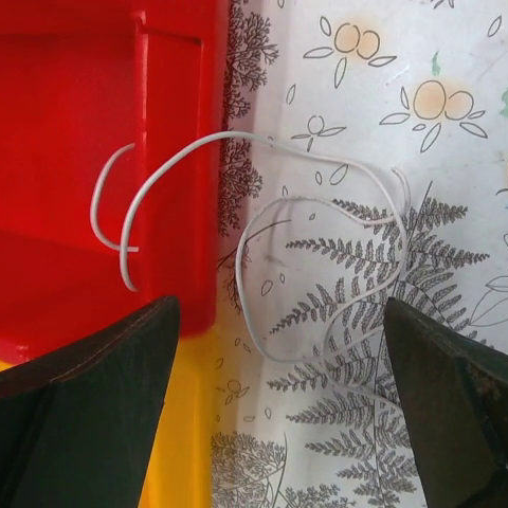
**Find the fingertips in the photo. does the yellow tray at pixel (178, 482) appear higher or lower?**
lower

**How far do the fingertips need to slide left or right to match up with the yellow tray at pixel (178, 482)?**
left 0.05 m

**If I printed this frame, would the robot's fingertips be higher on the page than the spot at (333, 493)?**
yes

